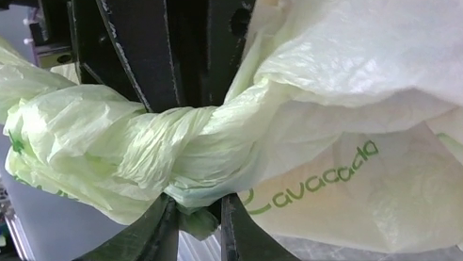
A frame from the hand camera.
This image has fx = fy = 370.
- Relative to my fingertips, how far to the side is the plastic bag at x=380, y=43?
a: 4.7 cm to the left
b: 4.7 cm to the right
- b
